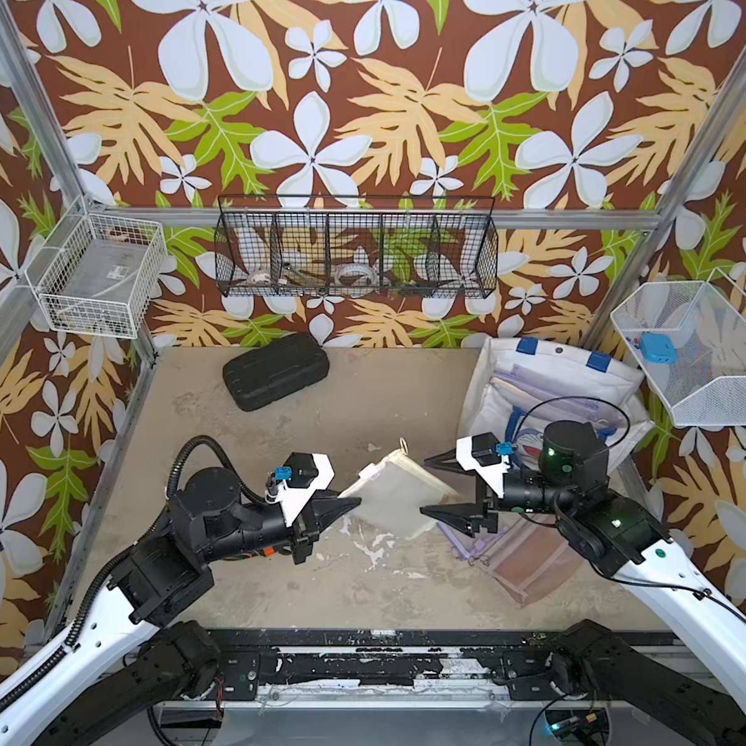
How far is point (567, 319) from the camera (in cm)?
119.0
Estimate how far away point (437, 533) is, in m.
0.918
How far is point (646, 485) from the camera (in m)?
1.027
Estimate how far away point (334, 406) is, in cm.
112.6
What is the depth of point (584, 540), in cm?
51.7
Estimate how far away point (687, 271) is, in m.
0.901
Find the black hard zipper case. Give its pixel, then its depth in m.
(299, 359), 1.143 m
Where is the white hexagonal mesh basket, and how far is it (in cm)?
(731, 367), 78.7 cm
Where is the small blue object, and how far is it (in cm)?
(656, 347), 87.3 cm
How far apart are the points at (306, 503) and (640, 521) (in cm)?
37.7
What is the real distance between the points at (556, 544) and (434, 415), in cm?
38.4
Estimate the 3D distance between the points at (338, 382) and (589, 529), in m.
0.746
